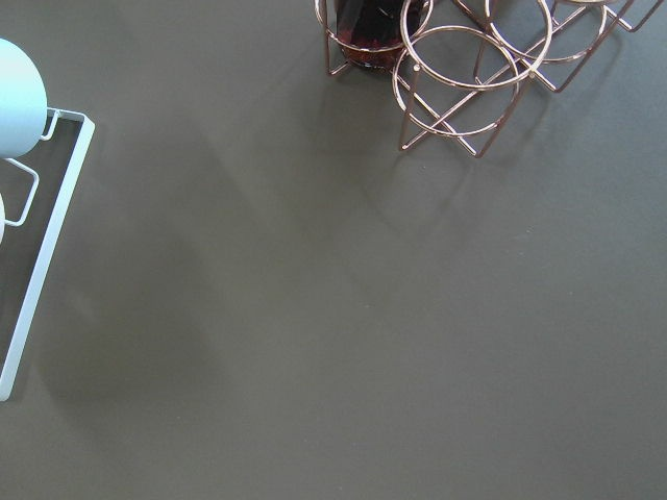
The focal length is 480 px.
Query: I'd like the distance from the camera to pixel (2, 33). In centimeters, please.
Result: ~43.2 cm
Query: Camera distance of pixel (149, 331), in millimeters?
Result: ~364 mm
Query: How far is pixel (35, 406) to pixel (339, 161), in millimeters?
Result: ~293 mm
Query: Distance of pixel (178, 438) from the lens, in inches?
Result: ~13.6 in
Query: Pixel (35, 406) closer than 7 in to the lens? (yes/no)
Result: no
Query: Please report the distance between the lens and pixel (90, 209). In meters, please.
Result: ~0.389 m
